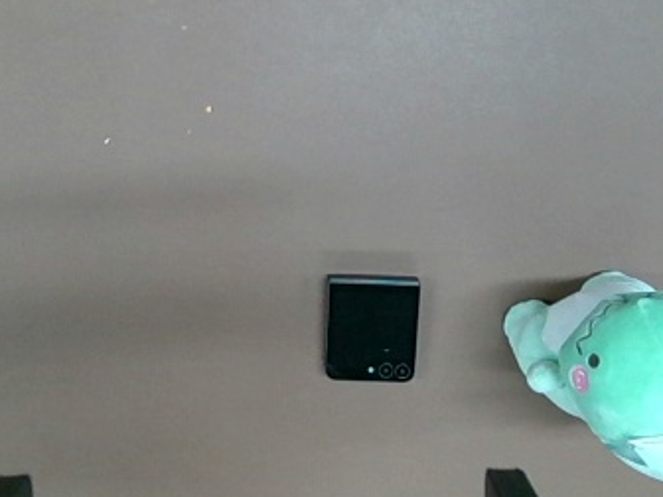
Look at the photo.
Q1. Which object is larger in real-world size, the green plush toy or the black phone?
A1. The green plush toy

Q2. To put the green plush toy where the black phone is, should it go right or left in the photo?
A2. Left

